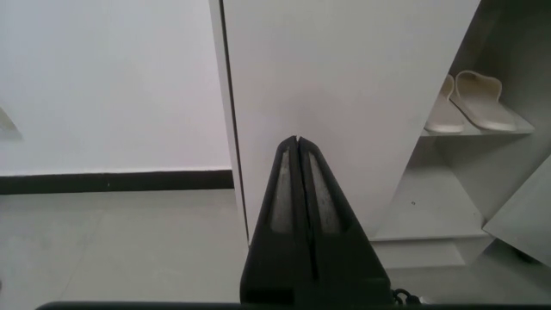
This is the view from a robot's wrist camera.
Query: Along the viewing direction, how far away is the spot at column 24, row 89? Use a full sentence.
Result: The z-distance from the camera to the spot at column 24, row 89 is 63.4 centimetres.
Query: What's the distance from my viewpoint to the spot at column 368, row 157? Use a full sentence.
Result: The spot at column 368, row 157 has a depth from the camera of 40.2 centimetres.
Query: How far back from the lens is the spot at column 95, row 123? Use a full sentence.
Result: The distance between the lens and the spot at column 95, row 123 is 70.1 centimetres.
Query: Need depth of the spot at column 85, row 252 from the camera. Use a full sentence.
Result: The estimated depth of the spot at column 85, row 252 from the camera is 72.2 centimetres.
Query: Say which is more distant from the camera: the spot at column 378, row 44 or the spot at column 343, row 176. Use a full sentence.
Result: Comparing how far the spot at column 378, row 44 and the spot at column 343, row 176 are from the camera, the farther is the spot at column 343, row 176.
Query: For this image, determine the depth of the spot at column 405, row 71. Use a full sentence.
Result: Relative to the camera, the spot at column 405, row 71 sits at a depth of 31.4 centimetres.
